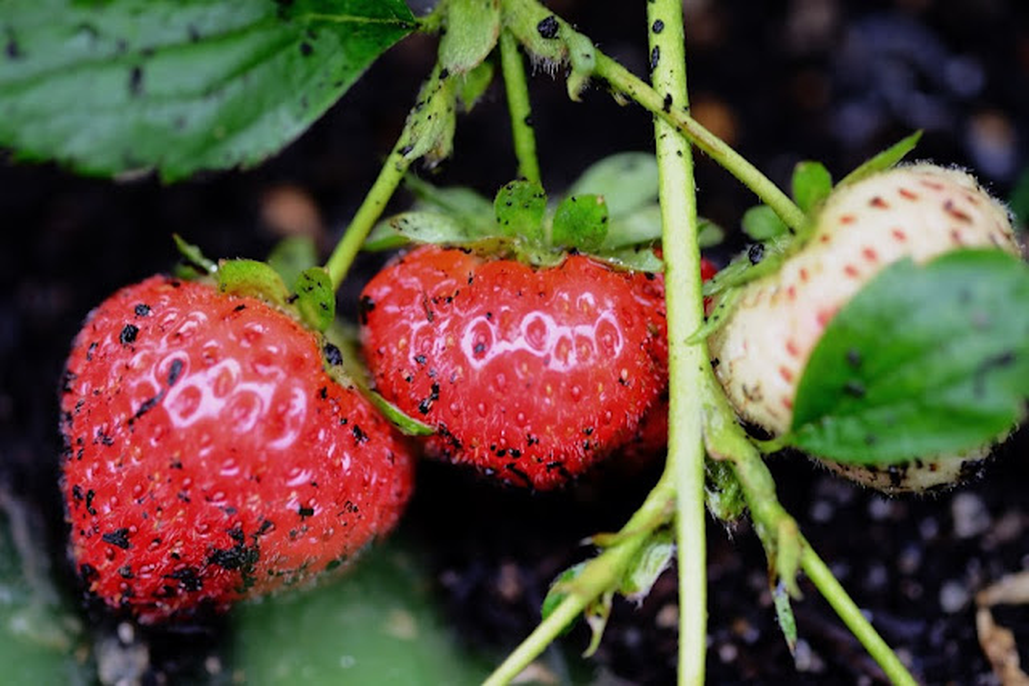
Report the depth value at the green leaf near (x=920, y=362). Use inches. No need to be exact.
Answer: 5 in
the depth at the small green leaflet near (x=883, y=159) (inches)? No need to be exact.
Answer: 5 in
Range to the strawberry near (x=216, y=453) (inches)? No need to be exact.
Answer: 5 in
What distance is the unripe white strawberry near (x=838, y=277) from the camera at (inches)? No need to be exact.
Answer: 5 in
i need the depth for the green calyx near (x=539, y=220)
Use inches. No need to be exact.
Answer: 6 in
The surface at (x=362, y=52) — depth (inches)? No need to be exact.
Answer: 6 in
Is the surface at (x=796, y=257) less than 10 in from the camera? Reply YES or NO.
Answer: YES
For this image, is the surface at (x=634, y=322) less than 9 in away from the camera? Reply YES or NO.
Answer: YES
